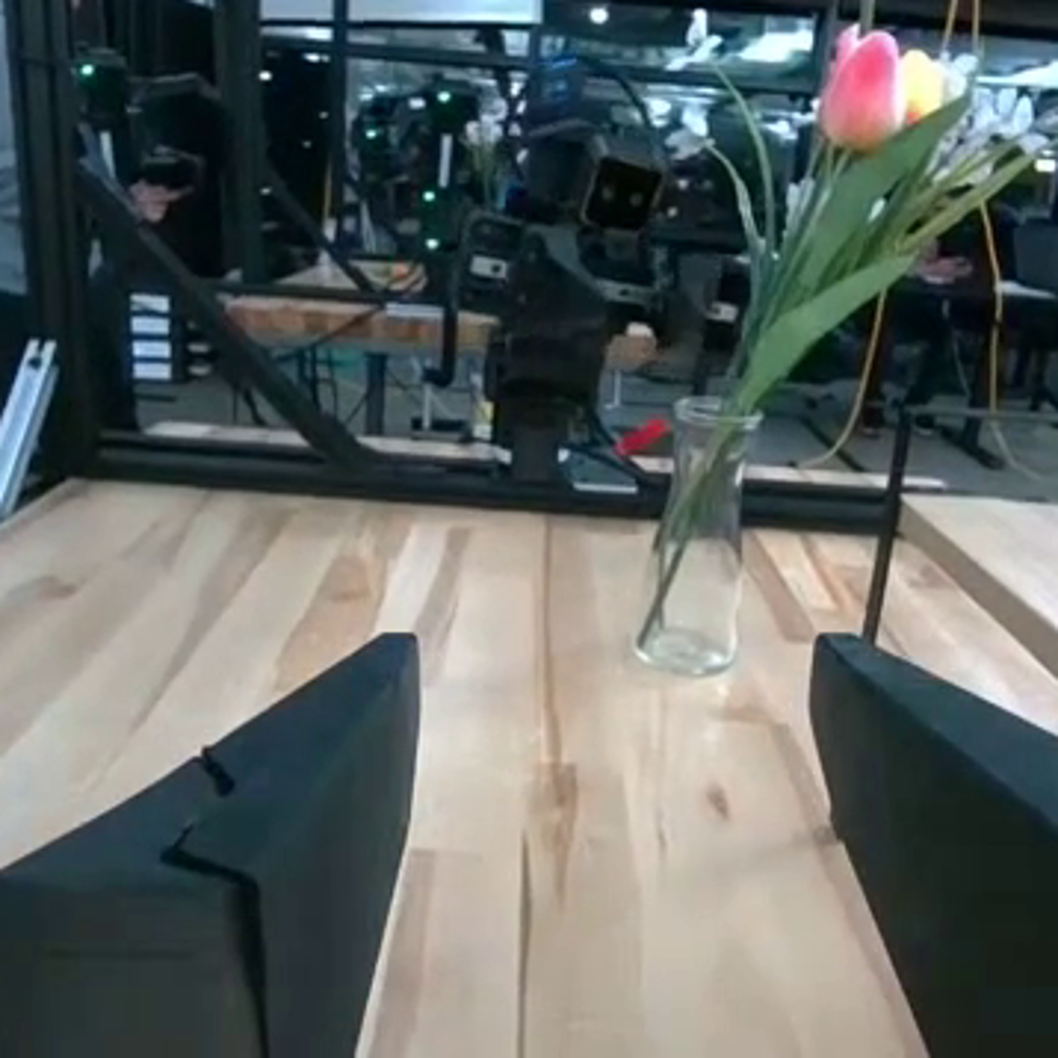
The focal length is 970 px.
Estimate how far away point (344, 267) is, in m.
2.022
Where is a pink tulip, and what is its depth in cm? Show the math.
Position in the image: (864, 110)
Edges: (826, 88), (899, 88)
Size in the image = 899 − 826 = 73 px
Real size ≈ 2.8 cm
Depth = focal length × real size / size in the image = 970 × 2.8 / 73 = 37.2 cm
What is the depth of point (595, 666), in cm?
52.3
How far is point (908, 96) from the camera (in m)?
0.385
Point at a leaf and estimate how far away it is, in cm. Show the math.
Position in the image: (784, 344)
Edges: (736, 390), (883, 258)
Size in the image = √((883 − 736)² + (390 − 258)²) = 198 px
Real size ≈ 9.3 cm
Depth = focal length × real size / size in the image = 970 × 9.3 / 198 = 45.6 cm
